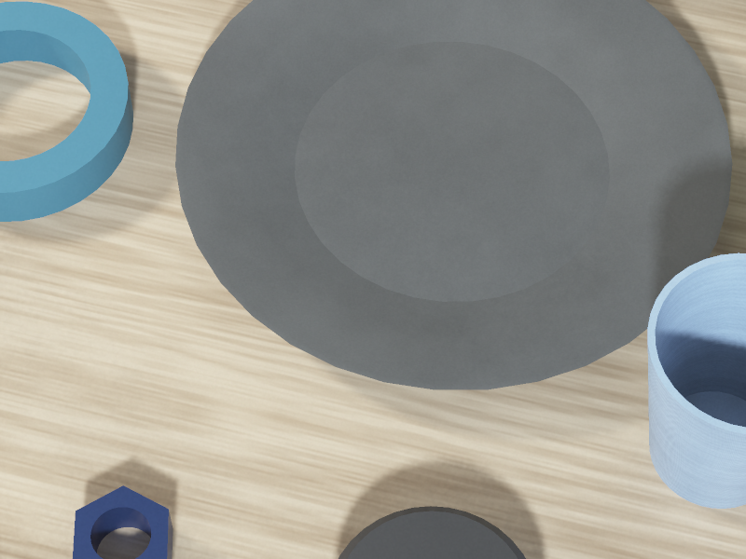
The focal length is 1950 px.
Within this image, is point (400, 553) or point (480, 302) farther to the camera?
point (480, 302)

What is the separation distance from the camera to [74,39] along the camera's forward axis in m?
0.926

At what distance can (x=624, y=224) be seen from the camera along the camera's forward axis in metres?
0.892

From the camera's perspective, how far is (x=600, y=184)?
90.8 centimetres

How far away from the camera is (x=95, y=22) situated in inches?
37.86

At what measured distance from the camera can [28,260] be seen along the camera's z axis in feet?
2.922

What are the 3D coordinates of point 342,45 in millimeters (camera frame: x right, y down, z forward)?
(-15, -114, 945)

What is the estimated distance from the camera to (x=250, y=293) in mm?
859

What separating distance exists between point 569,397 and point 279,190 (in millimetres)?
166

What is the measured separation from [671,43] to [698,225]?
0.103 metres

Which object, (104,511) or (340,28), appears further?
(340,28)

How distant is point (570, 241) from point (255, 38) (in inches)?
7.16

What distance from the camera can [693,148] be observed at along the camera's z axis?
0.903 m

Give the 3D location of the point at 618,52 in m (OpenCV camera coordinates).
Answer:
(0.118, -0.109, 0.937)

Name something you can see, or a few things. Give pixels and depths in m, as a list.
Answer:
- plate (452, 179): 0.909 m

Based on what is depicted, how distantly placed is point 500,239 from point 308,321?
101mm

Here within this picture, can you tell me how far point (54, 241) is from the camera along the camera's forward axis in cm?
89.6
